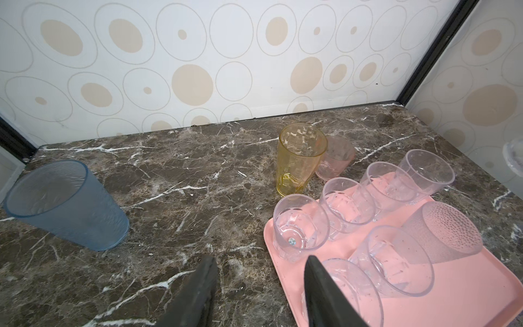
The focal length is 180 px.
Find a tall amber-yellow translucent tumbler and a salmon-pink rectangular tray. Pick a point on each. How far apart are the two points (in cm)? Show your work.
Tall amber-yellow translucent tumbler: pixel (302, 142), depth ≈ 35.1 cm
Salmon-pink rectangular tray: pixel (474, 296), depth ≈ 30.0 cm
Gap in the image plane ≈ 36.3 cm
Depth gap = 35.1 − 30.0 = 5.1 cm
Total distance = √(gap in the image plane² + depth gap²) = √(36.3² + 5.1²) = 36.7 cm
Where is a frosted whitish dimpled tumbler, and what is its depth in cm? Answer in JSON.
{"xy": [440, 227], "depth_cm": 26.9}
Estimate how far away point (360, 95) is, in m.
0.670
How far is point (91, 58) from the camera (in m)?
0.393
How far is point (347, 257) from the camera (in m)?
0.328
